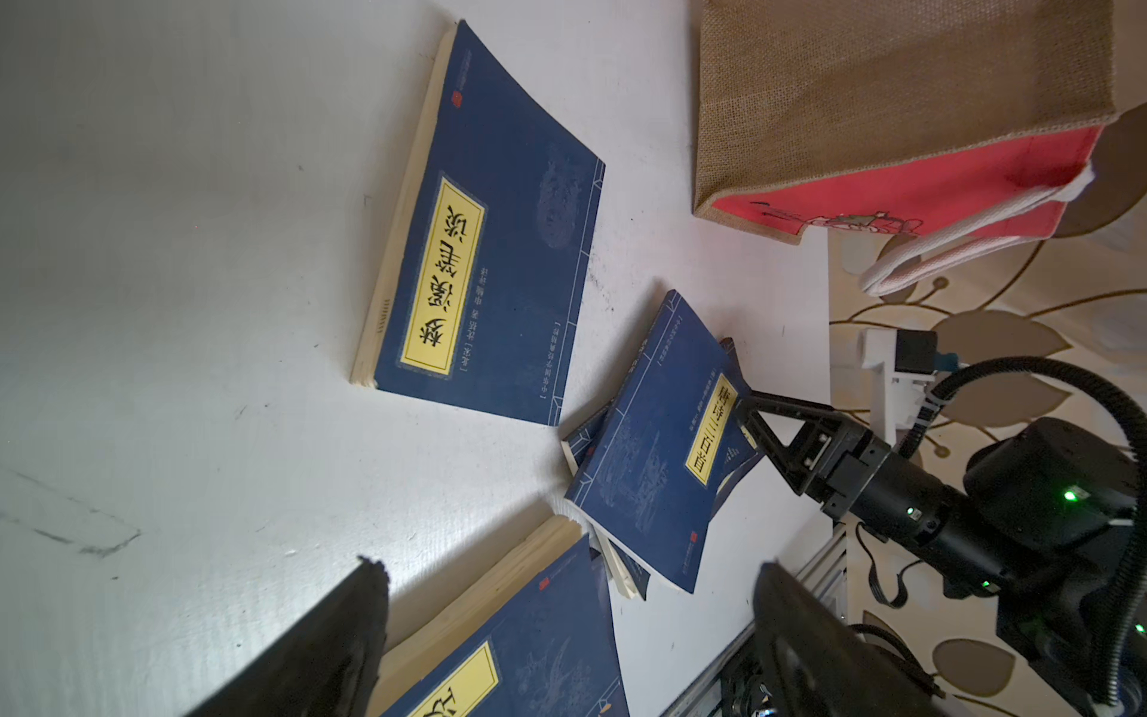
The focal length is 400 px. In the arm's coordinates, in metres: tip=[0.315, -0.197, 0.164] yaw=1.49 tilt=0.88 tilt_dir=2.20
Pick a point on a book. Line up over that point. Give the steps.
Book: at (475, 302)
Spot straight below the gripper: (377, 475)
Error right in the picture ~ 0.045 m
Error up in the picture ~ 0.087 m
Picture right, in the arm's axes = (cos(yaw), sin(yaw)) = (cos(1.49), sin(1.49)) = (0.081, 0.997)
Picture up, in the arm's axes = (-sin(yaw), cos(yaw)) = (-0.997, 0.081)
Move = error right * picture right + error up * picture up = 0.045 * (0.081, 0.997) + 0.087 * (-0.997, 0.081) = (-0.083, 0.052) m
Goal = tip + move = (0.315, -0.197) + (-0.083, 0.052) = (0.232, -0.145) m
Length of the move = sqrt((-0.083)**2 + 0.052**2) = 0.098 m
Lined up already (within 0.02 m)? 0.098 >= 0.02, so no
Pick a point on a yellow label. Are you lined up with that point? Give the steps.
Yellow label: at (456, 227)
Spot straight below the gripper: (377, 475)
Error right in the picture ~ 0.030 m
Error up in the picture ~ 0.122 m
Picture right, in the arm's axes = (cos(yaw), sin(yaw)) = (cos(1.49), sin(1.49)) = (0.081, 0.997)
Picture up, in the arm's axes = (-sin(yaw), cos(yaw)) = (-0.997, 0.081)
Move = error right * picture right + error up * picture up = 0.030 * (0.081, 0.997) + 0.122 * (-0.997, 0.081) = (-0.119, 0.040) m
Goal = tip + move = (0.315, -0.197) + (-0.119, 0.040) = (0.196, -0.157) m
Length of the move = sqrt((-0.119)**2 + 0.040**2) = 0.126 m
Lined up (within 0.02 m)? 0.126 >= 0.02, so no
